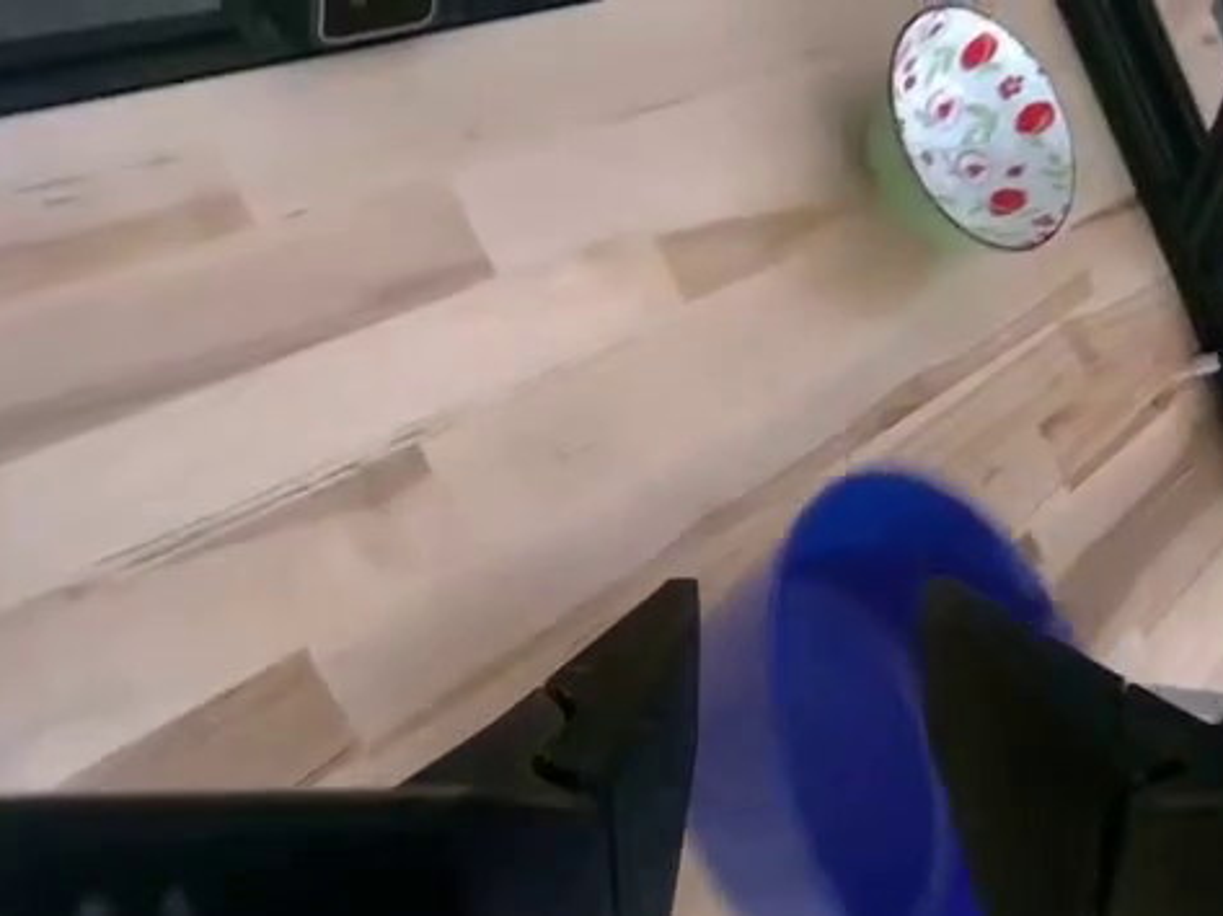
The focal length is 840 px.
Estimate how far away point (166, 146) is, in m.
0.271
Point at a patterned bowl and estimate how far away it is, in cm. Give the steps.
Position in the image: (976, 128)
Opposite edges: (894, 105), (1072, 151)
Size in pixels = sqrt((1072 - 894)^2 + (151 - 105)^2) = 184 px
Physical size: about 9.5 cm
Distance from the camera = focal length * physical size / size in pixels = 840 * 9.5 / 184 = 43.4 cm
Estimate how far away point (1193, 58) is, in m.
0.607
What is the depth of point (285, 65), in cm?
29.3
